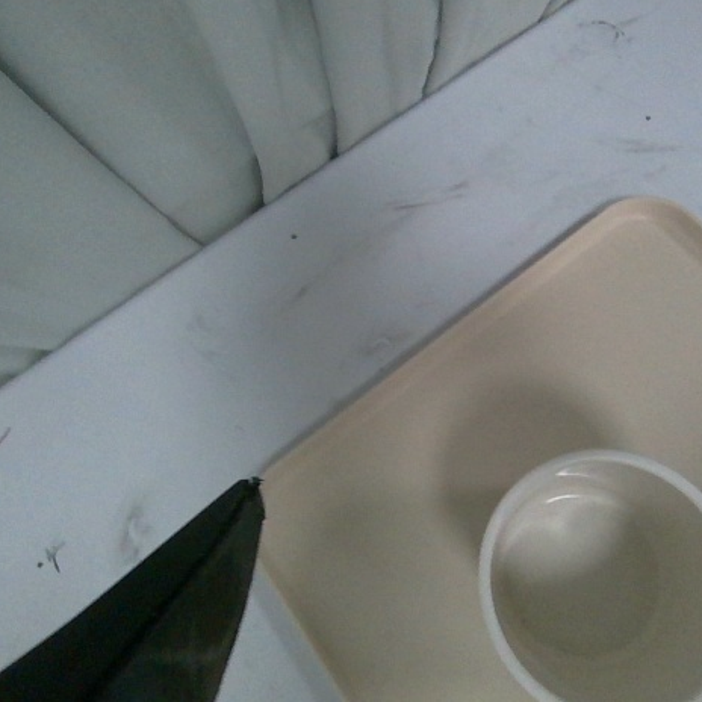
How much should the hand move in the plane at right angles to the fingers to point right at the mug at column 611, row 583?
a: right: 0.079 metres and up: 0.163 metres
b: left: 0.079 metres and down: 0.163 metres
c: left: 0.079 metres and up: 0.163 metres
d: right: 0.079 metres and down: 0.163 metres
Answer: d
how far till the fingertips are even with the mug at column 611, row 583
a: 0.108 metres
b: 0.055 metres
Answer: a
